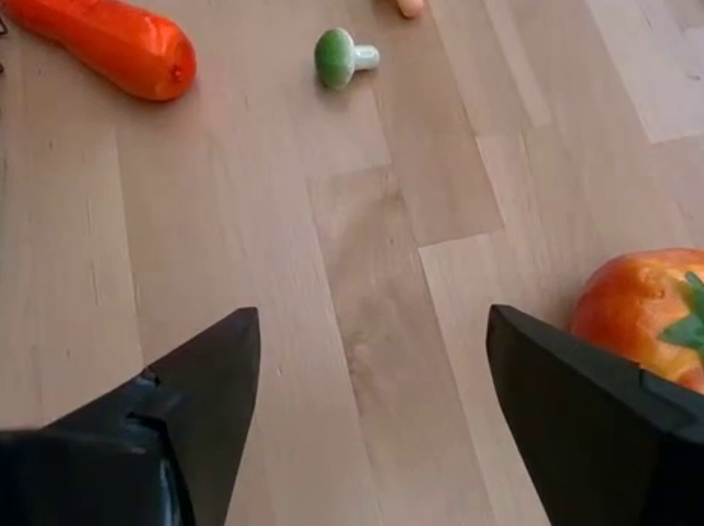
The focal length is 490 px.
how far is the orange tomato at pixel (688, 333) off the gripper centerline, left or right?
Something like 12.4 centimeters right.
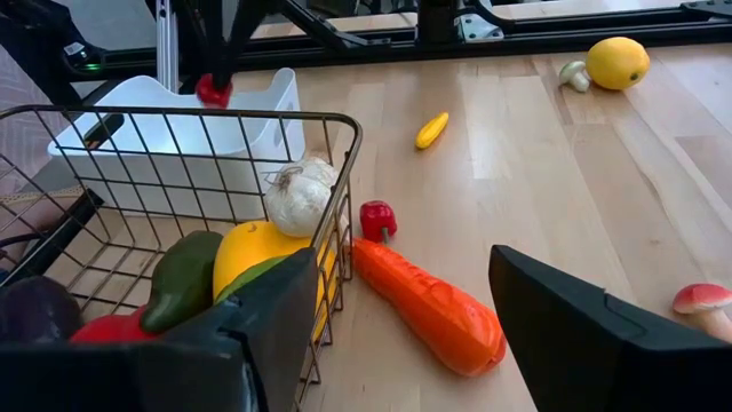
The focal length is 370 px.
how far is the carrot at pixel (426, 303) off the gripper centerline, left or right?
Something like 2.9 centimeters right.
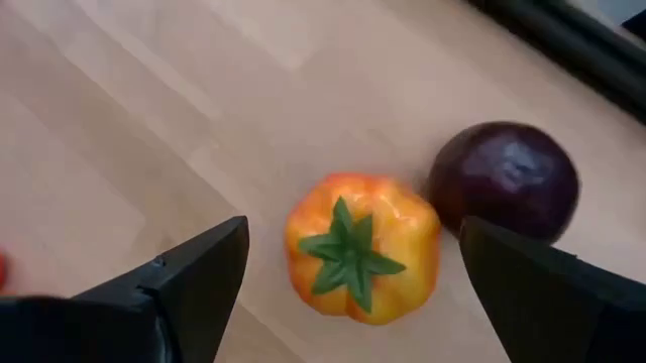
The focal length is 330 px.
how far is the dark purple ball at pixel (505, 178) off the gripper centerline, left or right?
Something like 7.2 centimeters right.
